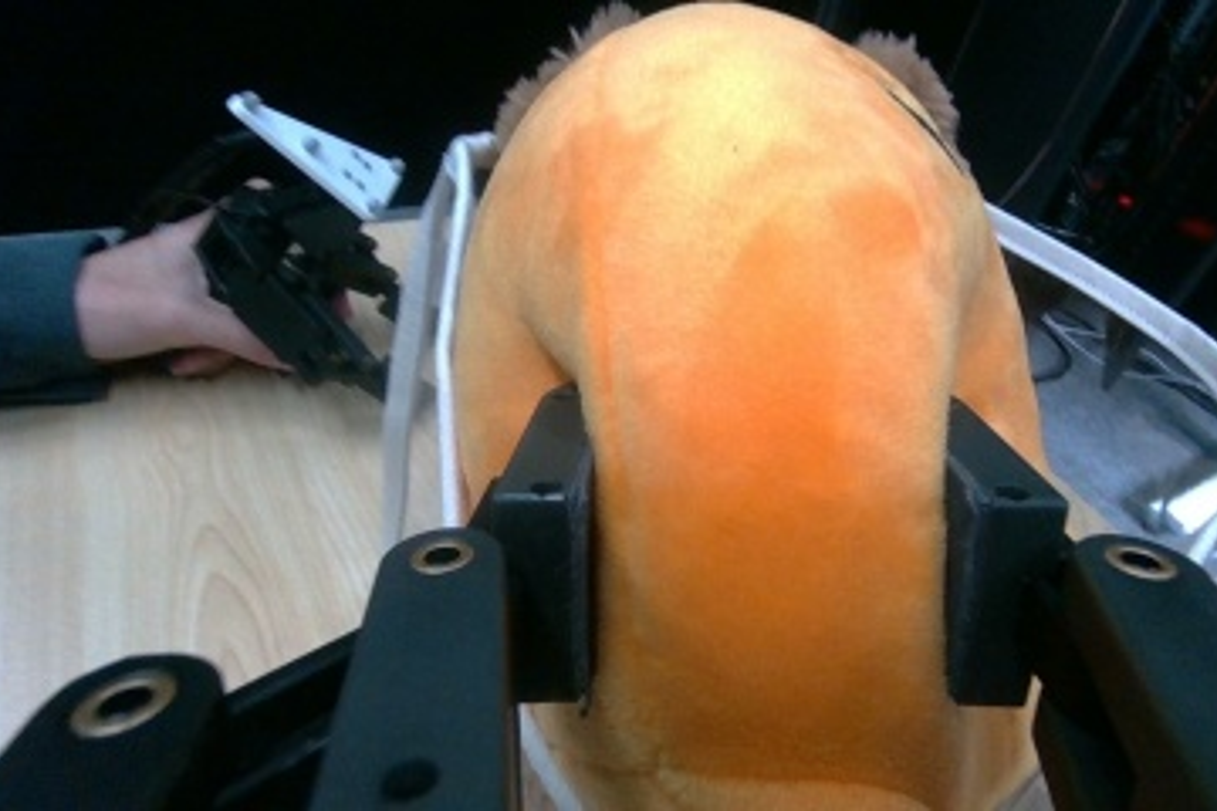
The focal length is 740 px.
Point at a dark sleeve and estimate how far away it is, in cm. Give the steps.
Position in the image: (21, 363)
Endpoints: (30, 238), (30, 400)
Size in pixels = 400 - 238 = 162 px
Actual size ≈ 8.1 cm
Depth = focal length * actual size / size in pixels = 740 * 8.1 / 162 = 37.0 cm
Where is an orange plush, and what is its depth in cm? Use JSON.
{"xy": [735, 265], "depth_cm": 7.8}
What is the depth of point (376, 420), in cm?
40.1
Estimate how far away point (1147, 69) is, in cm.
164.1
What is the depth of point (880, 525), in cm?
7.7
